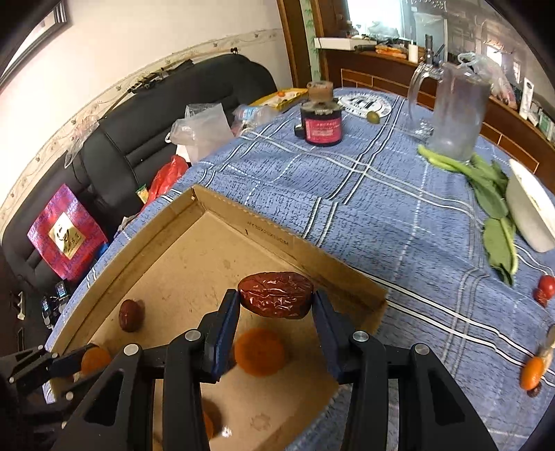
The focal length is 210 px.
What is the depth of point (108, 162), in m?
0.68
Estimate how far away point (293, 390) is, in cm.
11.8
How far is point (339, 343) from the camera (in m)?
0.07
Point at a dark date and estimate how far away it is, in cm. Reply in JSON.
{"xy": [270, 295], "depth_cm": 11.3}
